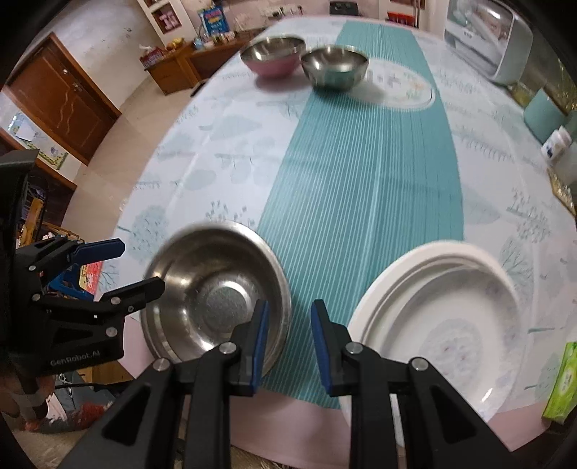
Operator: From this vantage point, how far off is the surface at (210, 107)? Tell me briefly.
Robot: 32.7 cm.
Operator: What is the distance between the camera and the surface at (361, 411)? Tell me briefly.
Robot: About 4.8 cm.
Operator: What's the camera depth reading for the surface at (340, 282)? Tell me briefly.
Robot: Estimated at 20.4 cm.
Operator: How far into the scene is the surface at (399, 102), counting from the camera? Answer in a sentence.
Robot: The depth is 26.3 cm.
